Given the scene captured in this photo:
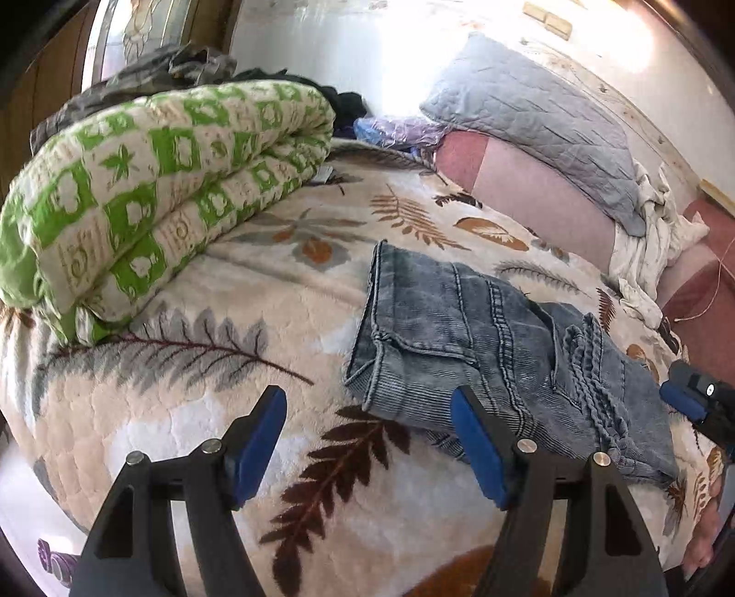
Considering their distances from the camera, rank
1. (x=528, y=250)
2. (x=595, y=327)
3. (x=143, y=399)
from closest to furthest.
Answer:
1. (x=143, y=399)
2. (x=595, y=327)
3. (x=528, y=250)

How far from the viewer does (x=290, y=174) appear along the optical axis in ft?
1.099

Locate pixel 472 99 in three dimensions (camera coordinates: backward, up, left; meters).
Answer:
(-0.457, 0.485, -0.235)

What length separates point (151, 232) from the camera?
15.4 cm

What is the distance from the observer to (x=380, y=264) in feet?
0.756

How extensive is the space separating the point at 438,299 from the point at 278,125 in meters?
0.261

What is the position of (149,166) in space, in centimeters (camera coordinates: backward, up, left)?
(-12.2, 9.8, 14.1)

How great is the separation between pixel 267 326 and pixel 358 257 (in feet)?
0.423

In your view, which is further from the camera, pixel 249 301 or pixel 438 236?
pixel 438 236

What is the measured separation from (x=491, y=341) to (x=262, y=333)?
160mm

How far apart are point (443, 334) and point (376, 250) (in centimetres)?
10.8

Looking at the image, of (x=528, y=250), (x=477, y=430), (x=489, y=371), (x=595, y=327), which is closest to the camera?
(x=477, y=430)

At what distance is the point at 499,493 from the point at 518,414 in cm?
10.5

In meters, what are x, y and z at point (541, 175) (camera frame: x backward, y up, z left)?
(-0.512, 0.335, -0.415)

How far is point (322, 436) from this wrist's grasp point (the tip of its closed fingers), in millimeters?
43

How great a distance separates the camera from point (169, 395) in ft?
0.435

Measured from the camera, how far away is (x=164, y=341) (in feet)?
0.505

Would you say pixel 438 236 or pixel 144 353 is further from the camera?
pixel 438 236

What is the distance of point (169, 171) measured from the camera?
140 mm

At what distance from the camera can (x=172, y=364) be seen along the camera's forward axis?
146 millimetres

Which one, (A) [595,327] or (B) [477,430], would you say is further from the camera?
(A) [595,327]

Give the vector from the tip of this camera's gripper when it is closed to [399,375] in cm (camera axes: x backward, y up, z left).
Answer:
(-0.6, 0.6, -1.7)

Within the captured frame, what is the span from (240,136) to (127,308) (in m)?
0.181

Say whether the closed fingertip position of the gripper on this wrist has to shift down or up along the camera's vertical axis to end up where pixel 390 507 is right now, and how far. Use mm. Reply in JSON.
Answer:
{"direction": "down", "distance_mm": 68}

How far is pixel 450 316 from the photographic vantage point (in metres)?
0.194

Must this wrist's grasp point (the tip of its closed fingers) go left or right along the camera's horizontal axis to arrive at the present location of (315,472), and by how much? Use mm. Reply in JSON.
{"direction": "left", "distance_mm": 26}

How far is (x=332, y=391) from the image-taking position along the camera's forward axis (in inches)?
6.62
